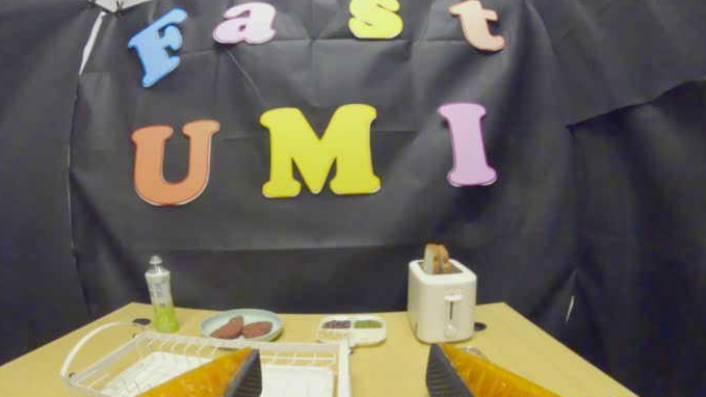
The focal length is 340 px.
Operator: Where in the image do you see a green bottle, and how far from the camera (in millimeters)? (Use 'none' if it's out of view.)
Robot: column 159, row 296, 656 mm
